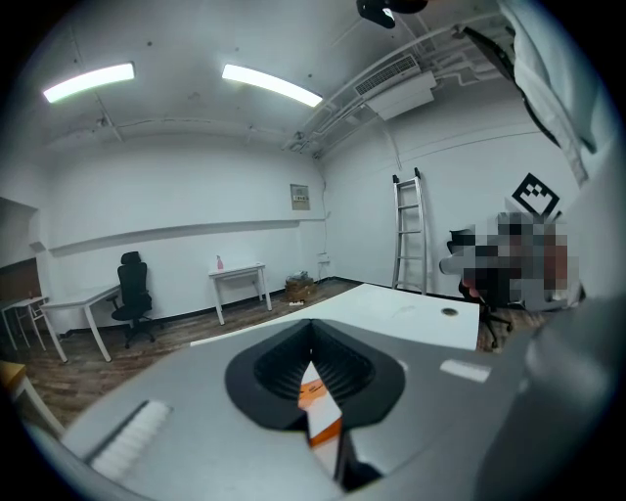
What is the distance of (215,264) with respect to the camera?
6.381 feet

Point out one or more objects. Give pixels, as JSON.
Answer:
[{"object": "box", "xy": [319, 408]}]

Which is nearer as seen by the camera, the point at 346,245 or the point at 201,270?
the point at 201,270

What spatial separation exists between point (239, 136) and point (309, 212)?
1.817 meters

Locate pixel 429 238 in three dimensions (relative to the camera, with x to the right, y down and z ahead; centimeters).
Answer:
(154.8, -14.6, 157.7)

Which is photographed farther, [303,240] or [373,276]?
[303,240]

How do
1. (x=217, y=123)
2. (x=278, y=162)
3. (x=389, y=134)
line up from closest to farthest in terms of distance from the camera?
(x=217, y=123)
(x=389, y=134)
(x=278, y=162)

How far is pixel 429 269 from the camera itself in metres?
1.615

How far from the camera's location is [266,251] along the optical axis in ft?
7.819

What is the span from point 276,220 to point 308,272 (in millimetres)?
1152

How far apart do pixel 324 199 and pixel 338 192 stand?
403 mm

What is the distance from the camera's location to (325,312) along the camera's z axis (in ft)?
1.796

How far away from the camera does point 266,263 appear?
2389mm

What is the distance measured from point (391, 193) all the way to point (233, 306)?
2.916 m

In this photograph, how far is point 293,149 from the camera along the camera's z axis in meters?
2.473

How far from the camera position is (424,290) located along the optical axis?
147.4 centimetres

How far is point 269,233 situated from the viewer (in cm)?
240.2

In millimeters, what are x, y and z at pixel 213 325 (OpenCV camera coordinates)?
(-1197, 961, 1577)
